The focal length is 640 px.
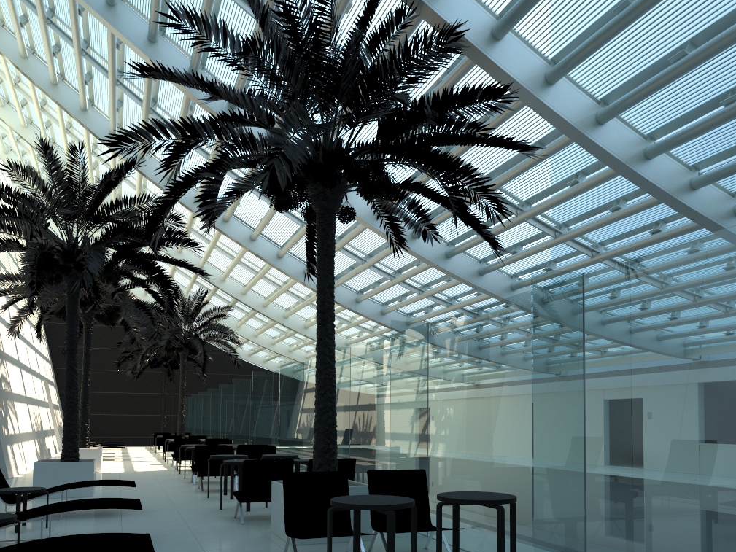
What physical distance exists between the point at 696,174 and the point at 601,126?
1861 millimetres

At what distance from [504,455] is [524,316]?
138cm

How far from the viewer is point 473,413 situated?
6.71m

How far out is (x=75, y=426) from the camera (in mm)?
11770

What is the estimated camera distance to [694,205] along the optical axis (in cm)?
1002

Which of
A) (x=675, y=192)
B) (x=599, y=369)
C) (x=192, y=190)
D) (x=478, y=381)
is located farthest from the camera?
(x=192, y=190)

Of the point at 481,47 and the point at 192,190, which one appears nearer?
the point at 481,47

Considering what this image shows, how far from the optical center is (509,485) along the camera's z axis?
19.5 feet

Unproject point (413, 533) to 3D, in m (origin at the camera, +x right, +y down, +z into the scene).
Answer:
(0.37, 2.10, 4.96)

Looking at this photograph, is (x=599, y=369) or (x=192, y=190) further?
(x=192, y=190)

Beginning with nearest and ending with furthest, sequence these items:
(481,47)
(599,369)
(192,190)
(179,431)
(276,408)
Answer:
1. (599,369)
2. (481,47)
3. (276,408)
4. (192,190)
5. (179,431)

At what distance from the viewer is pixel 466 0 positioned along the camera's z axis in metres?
9.12

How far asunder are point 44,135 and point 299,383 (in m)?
15.9

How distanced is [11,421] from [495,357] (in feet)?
50.0

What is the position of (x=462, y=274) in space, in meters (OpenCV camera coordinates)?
(2.24, -0.02, 15.40)

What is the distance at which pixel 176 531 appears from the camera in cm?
757

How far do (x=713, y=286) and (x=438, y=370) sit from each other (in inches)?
150

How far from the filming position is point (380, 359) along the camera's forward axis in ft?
30.5

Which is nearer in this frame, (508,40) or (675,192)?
(508,40)

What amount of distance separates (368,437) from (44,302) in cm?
1035

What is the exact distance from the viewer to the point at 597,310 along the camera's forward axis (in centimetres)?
516

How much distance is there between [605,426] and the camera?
4.87 meters

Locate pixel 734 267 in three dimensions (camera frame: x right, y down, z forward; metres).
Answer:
(2.30, -0.05, 4.06)
